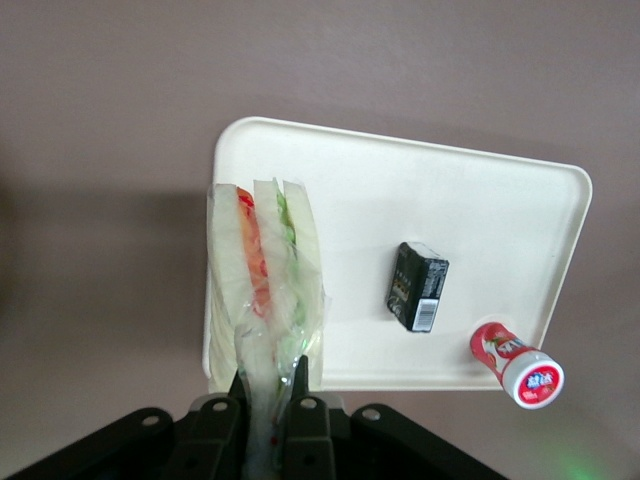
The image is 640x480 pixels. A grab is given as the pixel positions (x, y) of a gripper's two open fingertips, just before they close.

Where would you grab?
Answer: [[492, 392], [545, 341]]

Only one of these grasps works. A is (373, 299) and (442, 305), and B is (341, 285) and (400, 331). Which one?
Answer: A

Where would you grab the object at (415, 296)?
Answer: [[379, 282], [446, 283]]

